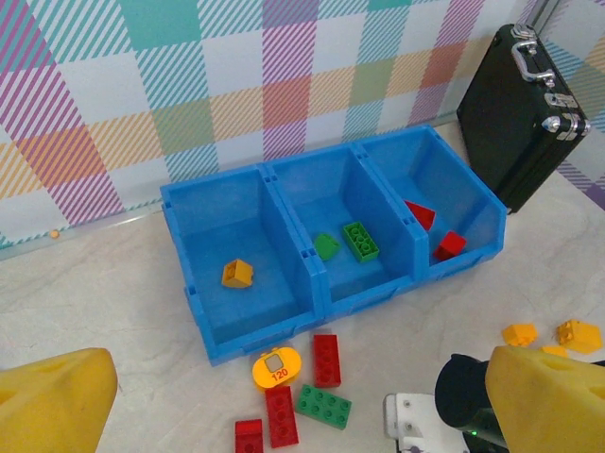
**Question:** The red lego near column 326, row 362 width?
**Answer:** 3.2 cm

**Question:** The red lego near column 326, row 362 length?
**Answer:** 6.6 cm

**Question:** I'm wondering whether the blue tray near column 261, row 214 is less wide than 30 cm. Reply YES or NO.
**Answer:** YES

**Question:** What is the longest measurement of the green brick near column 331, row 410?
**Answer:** 6.4 cm

